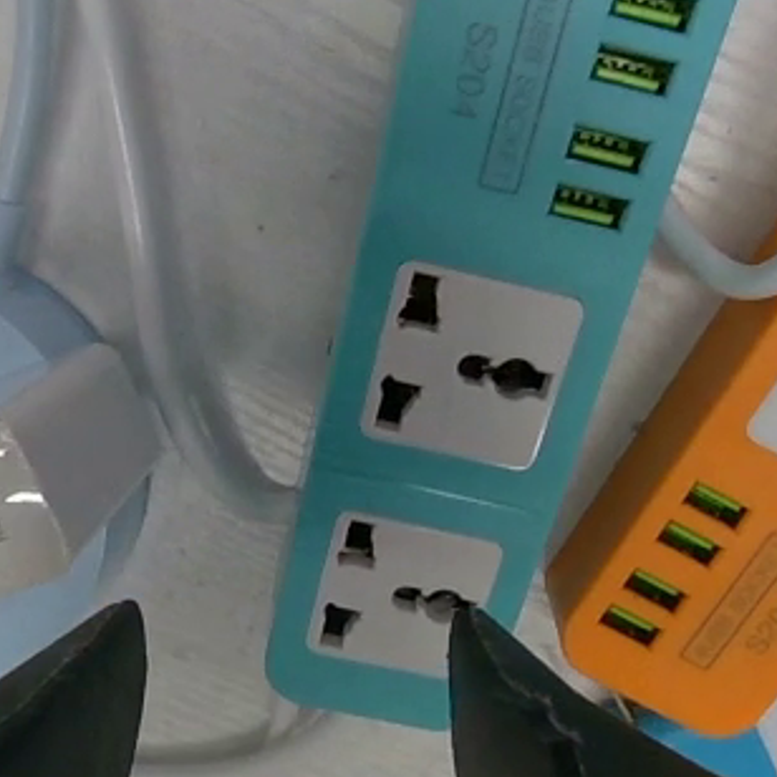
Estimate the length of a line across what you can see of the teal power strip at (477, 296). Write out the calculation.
Real size ≈ 4.8 cm
Opposite edges: (353, 265), (620, 332)
Apparent size = √((620 − 353)² + (332 − 265)²) = 275 px
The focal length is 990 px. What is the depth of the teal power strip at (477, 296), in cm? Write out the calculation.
Depth = focal length × real size ÷ apparent size = 990 × 4.8 ÷ 275 = 17.3 cm
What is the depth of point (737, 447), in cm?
19.3
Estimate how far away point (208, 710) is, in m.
0.265
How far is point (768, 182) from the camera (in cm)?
20.2
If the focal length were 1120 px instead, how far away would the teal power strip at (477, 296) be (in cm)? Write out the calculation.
Depth = focal length × real size ÷ apparent size = 1120 × 4.8 ÷ 275 = 19.5 cm
